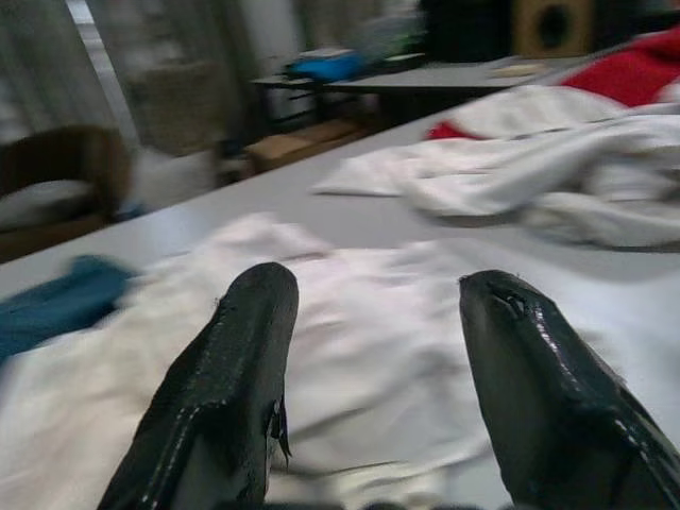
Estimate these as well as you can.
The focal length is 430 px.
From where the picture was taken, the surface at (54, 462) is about 0.16 m away.
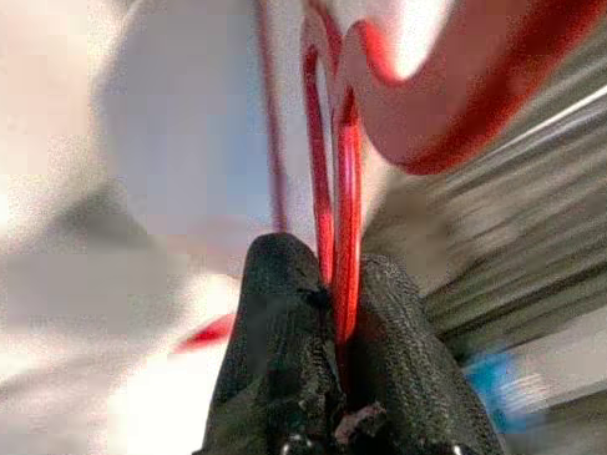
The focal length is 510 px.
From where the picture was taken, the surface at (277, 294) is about 0.07 m away.
